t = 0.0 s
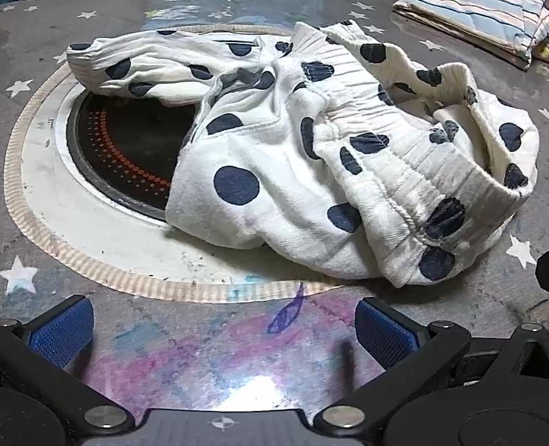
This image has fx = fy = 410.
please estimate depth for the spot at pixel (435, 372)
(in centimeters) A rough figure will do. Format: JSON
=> {"result_cm": 8}
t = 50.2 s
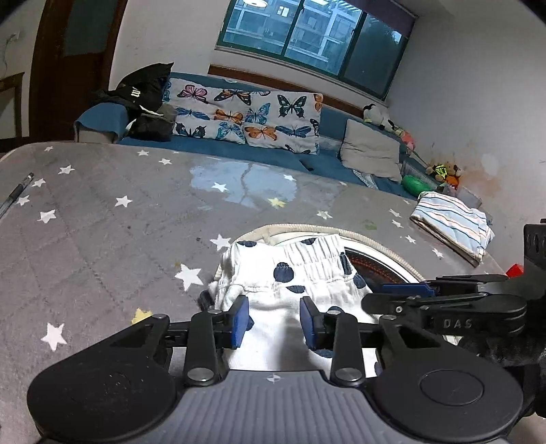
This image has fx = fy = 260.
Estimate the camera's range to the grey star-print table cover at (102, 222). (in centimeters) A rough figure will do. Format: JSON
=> {"result_cm": 23}
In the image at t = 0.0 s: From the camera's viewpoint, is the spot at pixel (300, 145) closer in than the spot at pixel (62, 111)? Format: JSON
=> {"result": true}
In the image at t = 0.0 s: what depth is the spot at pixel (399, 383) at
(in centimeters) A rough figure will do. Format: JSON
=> {"result_cm": 8}
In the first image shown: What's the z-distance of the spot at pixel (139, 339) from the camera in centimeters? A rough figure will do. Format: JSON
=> {"result_cm": 16}
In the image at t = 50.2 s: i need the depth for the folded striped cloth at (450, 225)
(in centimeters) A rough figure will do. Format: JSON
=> {"result_cm": 47}
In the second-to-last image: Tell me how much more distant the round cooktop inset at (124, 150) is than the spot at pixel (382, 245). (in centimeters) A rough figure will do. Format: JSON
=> {"result_cm": 7}
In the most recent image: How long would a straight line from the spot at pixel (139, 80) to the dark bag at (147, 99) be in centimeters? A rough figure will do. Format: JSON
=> {"result_cm": 32}
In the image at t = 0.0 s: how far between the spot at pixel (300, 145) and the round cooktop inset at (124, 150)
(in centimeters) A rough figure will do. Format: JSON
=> {"result_cm": 12}
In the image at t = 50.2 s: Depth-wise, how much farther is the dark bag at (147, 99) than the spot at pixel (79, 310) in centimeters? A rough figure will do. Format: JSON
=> {"result_cm": 99}
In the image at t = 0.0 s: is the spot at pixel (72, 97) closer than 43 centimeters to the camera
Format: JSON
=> {"result": true}
